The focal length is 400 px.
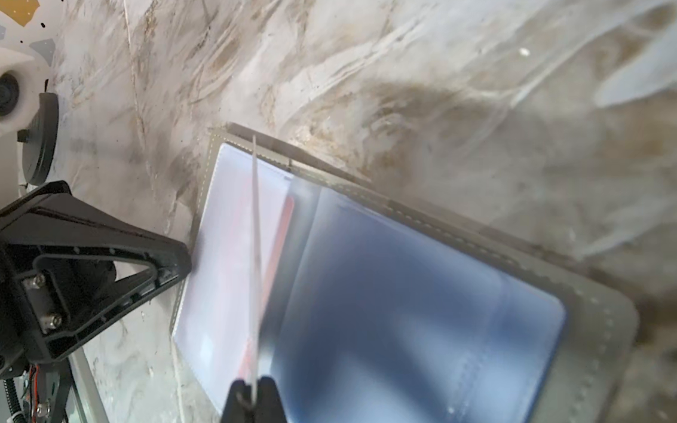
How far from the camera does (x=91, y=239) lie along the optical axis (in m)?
0.16

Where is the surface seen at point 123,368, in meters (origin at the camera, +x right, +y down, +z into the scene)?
(-0.138, 0.095, 0.245)

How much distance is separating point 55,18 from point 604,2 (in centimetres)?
67.2

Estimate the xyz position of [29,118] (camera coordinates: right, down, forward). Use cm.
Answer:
(-14.3, -4.0, 15.8)

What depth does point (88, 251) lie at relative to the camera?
0.16 m

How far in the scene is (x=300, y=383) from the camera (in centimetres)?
13.9

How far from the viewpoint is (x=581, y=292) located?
102 mm

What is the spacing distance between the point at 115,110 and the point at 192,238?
167 mm

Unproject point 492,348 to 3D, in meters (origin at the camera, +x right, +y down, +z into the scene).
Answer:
(0.034, 0.029, 0.106)

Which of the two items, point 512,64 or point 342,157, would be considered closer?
point 512,64

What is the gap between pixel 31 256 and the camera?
0.16 m

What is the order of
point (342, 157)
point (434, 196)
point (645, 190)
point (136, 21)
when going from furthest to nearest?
1. point (136, 21)
2. point (342, 157)
3. point (434, 196)
4. point (645, 190)

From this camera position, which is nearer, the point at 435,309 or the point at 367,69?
the point at 435,309

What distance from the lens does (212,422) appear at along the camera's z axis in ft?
0.60

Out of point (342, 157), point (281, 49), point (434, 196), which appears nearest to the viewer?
point (434, 196)

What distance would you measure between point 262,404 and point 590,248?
7.7cm

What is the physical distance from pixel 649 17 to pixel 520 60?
2.4 cm

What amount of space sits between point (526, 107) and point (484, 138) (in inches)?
0.45

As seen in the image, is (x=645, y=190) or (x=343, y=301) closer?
(x=645, y=190)

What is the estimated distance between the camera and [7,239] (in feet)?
0.49

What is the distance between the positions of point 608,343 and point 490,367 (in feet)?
0.07

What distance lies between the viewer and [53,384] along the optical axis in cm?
30.8

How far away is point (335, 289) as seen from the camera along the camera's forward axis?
0.438ft
